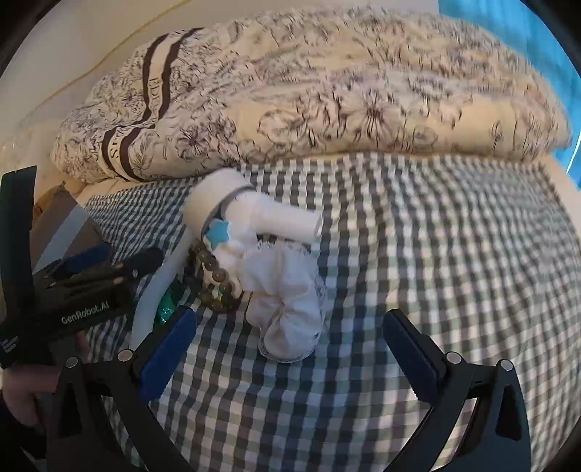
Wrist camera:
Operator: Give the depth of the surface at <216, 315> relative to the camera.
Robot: 18.8 centimetres
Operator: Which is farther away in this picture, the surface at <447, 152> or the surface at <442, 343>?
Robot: the surface at <447, 152>
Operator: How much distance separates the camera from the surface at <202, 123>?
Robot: 30.6 centimetres
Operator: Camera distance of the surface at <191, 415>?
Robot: 13.0 centimetres
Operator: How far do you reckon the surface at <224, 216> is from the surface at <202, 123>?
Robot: 21.9 centimetres
